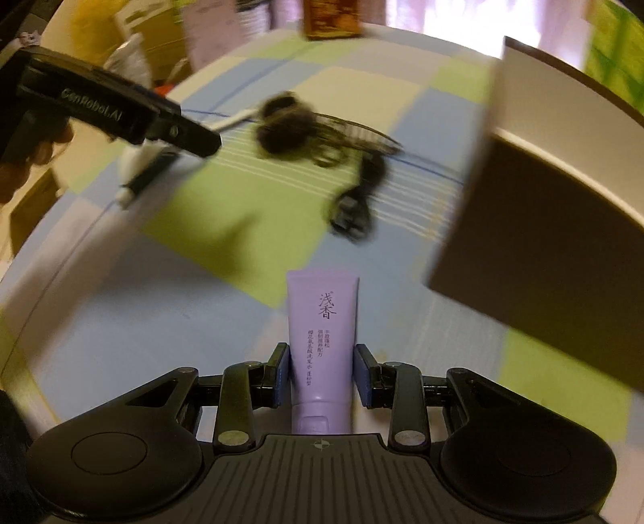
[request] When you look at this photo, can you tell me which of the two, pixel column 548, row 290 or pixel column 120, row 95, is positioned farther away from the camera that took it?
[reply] The more distant is pixel column 548, row 290.
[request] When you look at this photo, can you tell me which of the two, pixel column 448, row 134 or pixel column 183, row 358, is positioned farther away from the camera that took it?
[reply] The more distant is pixel column 448, row 134.
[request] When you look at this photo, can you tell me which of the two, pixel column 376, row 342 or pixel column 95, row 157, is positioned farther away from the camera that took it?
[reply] The more distant is pixel column 95, row 157.
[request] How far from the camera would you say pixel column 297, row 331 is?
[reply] Looks like 13.1 centimeters.
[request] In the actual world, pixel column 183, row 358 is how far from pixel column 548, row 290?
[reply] Around 21.2 centimeters, point to point.
